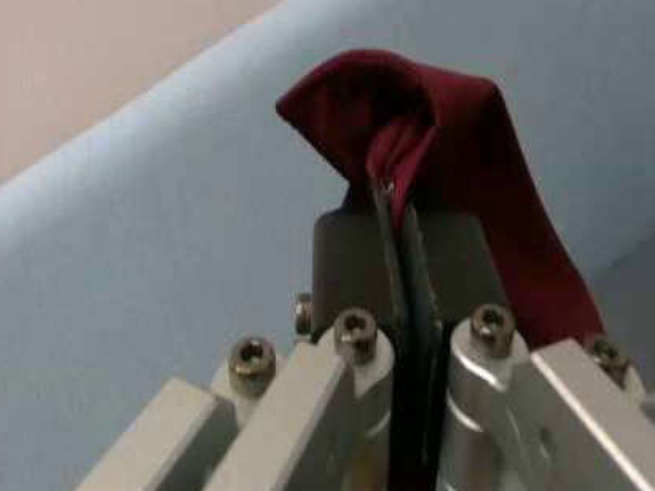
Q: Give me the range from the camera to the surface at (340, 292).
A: About 108mm
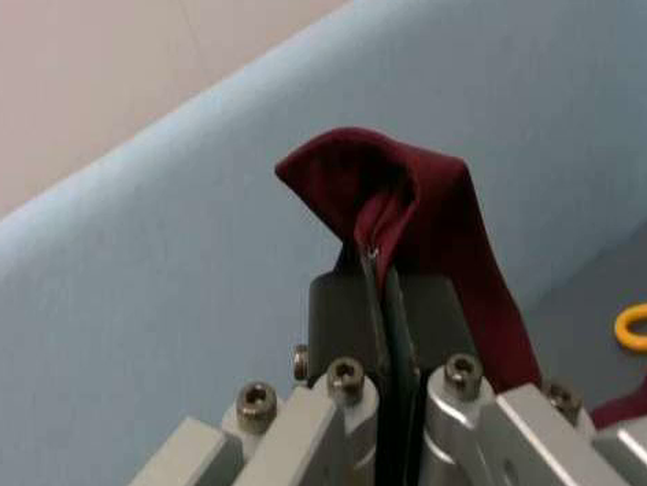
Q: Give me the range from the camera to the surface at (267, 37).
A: About 627mm
